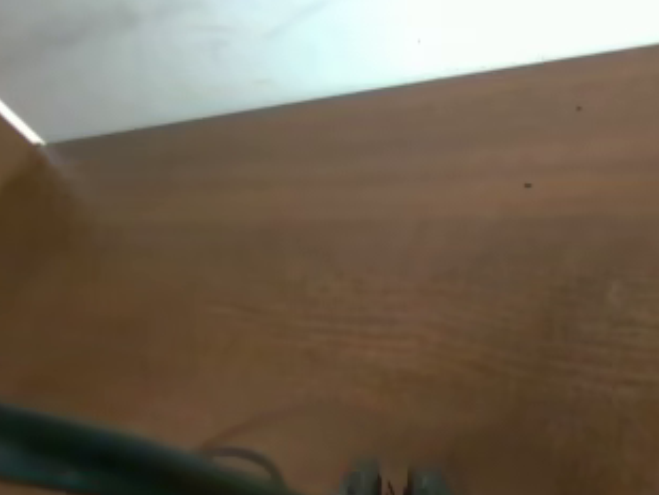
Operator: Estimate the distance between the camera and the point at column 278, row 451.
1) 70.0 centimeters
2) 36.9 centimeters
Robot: 2)
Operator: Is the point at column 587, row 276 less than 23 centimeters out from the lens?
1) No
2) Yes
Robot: 1)
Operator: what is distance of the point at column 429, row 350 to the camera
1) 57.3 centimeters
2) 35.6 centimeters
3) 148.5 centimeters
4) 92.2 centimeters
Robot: 2)
